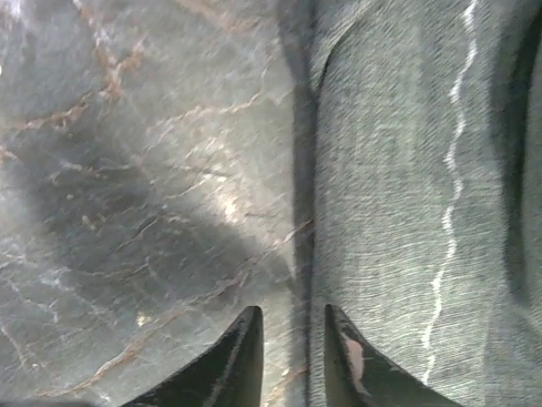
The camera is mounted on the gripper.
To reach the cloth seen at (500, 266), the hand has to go right.
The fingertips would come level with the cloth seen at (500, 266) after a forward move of 3.2 cm.
